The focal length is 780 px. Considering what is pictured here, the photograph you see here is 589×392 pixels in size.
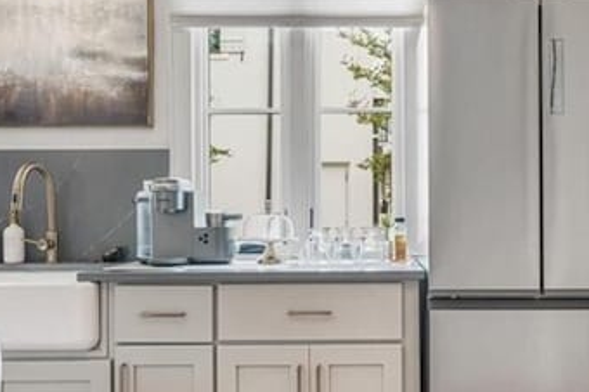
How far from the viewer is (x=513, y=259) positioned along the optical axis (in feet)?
7.82

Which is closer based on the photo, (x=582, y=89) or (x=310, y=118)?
(x=582, y=89)

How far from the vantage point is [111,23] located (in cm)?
330

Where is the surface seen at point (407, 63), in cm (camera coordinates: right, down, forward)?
(48, -55, 327)

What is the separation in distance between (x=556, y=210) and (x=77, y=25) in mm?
2070

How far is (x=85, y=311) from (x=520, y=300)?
4.61 feet

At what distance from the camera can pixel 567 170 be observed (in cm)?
238

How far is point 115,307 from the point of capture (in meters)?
2.63

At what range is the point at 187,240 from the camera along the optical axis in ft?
9.59

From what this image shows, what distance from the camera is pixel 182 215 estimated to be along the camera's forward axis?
292 centimetres

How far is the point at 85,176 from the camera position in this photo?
3.31m

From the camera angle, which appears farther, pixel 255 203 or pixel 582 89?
pixel 255 203

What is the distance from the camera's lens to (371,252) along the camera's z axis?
3081 millimetres

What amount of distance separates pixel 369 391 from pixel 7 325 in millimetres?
1195

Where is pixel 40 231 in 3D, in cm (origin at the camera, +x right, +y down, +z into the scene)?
(-103, 15, 331)

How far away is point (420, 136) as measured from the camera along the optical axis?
307 cm

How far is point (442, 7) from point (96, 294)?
1.45 meters

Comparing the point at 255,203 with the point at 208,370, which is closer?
the point at 208,370

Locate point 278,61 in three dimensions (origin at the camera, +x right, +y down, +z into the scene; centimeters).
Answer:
(-6, -56, 335)

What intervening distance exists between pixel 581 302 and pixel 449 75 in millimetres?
826

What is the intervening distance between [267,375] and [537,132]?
3.84 ft
